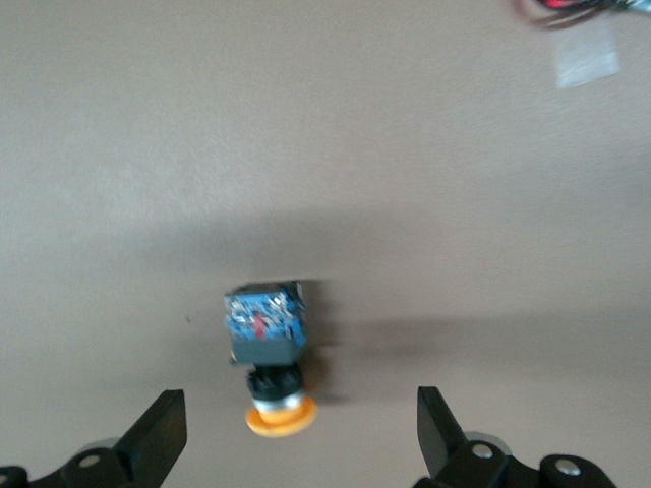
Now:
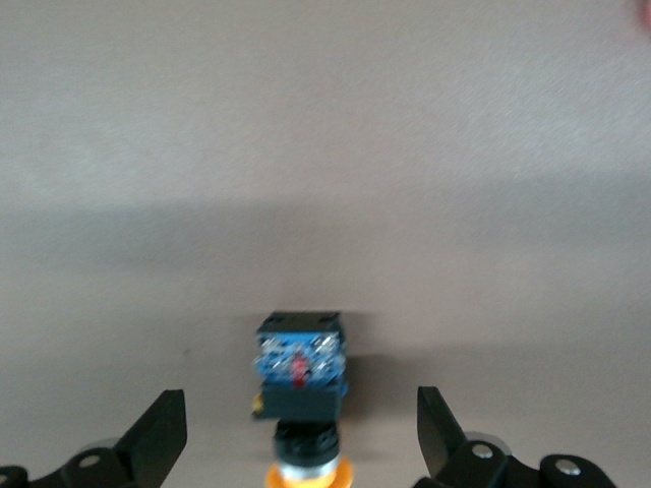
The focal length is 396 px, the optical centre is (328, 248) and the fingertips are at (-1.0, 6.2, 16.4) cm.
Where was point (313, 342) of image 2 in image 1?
[266, 301]
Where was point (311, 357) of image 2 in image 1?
[267, 313]
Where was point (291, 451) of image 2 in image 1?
[259, 389]
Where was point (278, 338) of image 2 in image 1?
[239, 299]
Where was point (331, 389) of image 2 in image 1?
[286, 338]
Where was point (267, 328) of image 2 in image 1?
[232, 293]
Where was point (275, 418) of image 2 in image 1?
[244, 363]
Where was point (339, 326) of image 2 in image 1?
[293, 289]
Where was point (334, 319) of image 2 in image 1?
[289, 285]
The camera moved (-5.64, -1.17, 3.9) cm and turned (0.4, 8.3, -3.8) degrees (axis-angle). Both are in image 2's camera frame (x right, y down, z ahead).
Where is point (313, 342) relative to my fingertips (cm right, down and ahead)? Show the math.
Same point in image 1: (266, 301)
Lens distortion: small
Without the rotation = (266, 301) rotated by (-0.4, -8.3, 3.8) degrees = (202, 299)
Parallax in x = 202 - 313 = -111 px
Pixels from centre = 202 - 328 = -126 px
Depth = (focal length * move right - pixels from centre * move ahead) / parallax = (396 * (-5.64) - (-126) * 3.9) / (-111) = (-2233.44 - (-491.4)) / (-111) = -1742.04 / (-111) = 15.7 cm
Right of the camera = (x - centre x) * depth / focal length = (313 - 328) * 15.7 / 396 = -0.6 cm
Down from the camera = (y - centre y) * depth / focal length = (342 - 248) * 15.7 / 396 = 3.7 cm
Offset = (right, down, depth) - fingertips = (-0.6, 3.7, 15.7) - (-1.0, 6.2, 16.4) = (0.4, -2.5, -0.7) cm
Would closing now pinch that exact spot? no
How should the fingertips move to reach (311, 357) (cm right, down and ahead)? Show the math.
Same point in image 1: (267, 313)
Lens distortion: small
Without the rotation = (267, 313) rotated by (-0.4, -8.3, 3.8) degrees = (202, 312)
Parallax in x = 202 - 311 = -109 px
Pixels from centre = 202 - 328 = -126 px
Depth = (focal length * move right - pixels from centre * move ahead) / parallax = (396 * (-5.64) - (-126) * 3.9) / (-109) = (-2233.44 - (-491.4)) / (-109) = -1742.04 / (-109) = 16.0 cm
Right of the camera = (x - centre x) * depth / focal length = (311 - 328) * 16.0 / 396 = -0.7 cm
Down from the camera = (y - centre y) * depth / focal length = (357 - 248) * 16.0 / 396 = 4.4 cm
Offset = (right, down, depth) - fingertips = (-0.7, 4.4, 16.0) - (-1.0, 6.2, 16.4) = (0.3, -1.8, -0.4) cm
Would closing now pinch that exact spot? no
